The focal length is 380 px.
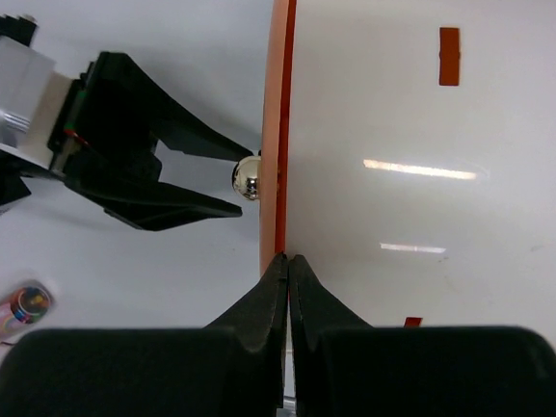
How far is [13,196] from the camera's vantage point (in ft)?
1.052

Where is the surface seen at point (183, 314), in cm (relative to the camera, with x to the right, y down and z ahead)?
(-11.3, 12.7, 45.9)

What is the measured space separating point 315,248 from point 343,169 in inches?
1.25

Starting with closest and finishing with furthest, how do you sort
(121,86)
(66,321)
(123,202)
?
1. (121,86)
2. (123,202)
3. (66,321)

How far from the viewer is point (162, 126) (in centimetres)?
28.0

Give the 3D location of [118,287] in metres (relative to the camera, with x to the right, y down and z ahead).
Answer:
(-0.190, 0.094, 0.459)

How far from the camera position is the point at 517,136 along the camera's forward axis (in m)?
0.132

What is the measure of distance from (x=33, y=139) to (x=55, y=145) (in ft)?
0.039

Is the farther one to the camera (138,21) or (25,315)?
(25,315)

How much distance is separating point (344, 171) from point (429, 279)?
5.5cm

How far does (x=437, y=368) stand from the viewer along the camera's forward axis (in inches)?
1.23

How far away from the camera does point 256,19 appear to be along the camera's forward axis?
0.354m

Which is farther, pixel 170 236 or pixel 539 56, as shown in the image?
pixel 170 236

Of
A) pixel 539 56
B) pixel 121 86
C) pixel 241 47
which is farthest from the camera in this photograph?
pixel 241 47

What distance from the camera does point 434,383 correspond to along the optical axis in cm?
3.1

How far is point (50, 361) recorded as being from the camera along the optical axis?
3.3 centimetres

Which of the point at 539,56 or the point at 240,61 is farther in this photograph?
the point at 240,61

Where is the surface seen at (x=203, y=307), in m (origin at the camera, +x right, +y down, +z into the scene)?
(-0.087, 0.118, 0.453)

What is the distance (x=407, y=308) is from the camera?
0.501ft

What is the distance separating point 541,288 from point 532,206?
36 mm

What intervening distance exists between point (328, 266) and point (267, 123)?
0.059 metres

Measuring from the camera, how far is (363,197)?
139mm
